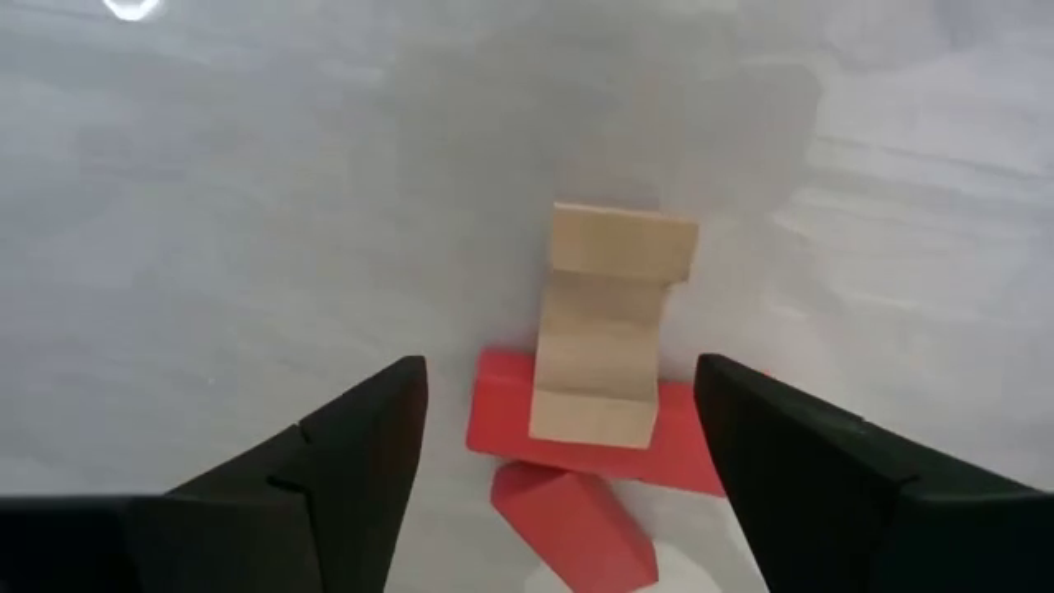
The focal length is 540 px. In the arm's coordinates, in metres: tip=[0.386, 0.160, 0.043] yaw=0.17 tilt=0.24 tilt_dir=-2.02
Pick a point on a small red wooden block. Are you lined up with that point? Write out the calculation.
Small red wooden block: pixel (557, 504)
Going straight down, the gripper lands at: (581, 303)
Offset right in the image ≈ -0.003 m
Offset up in the image ≈ -0.072 m
Image right, in the arm's axes = (cos(yaw), sin(yaw)) = (cos(0.17), sin(0.17)) = (0.986, 0.169)
Image up, in the arm's axes = (-sin(yaw), cos(yaw)) = (-0.169, 0.986)
Move = offset right * image right + offset up * image up = -0.003 * (0.986, 0.169) + (-0.072) * (-0.169, 0.986) = (0.009, -0.071) m
Target = tip + move = (0.386, 0.160) + (0.009, -0.071) = (0.395, 0.089) m
Length of the move = sqrt(0.009^2 + (-0.071)^2) = 0.072 m
Lined up (within 0.02 m)? 0.072 >= 0.02, so no
